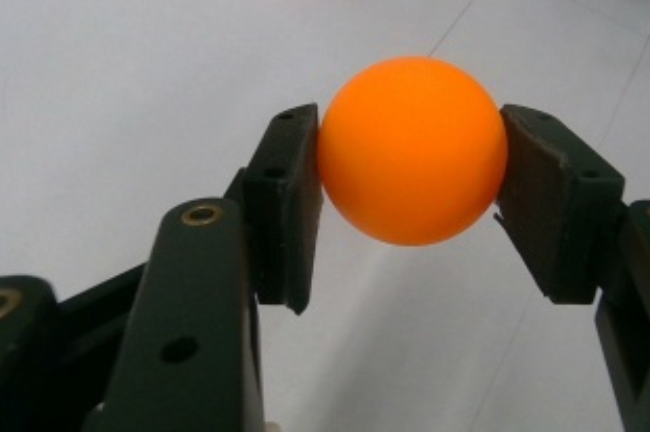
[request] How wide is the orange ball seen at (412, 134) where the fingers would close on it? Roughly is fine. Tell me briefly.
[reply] Close to 4 cm.
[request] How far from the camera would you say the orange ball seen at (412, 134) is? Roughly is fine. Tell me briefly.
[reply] Somewhere near 9 cm.
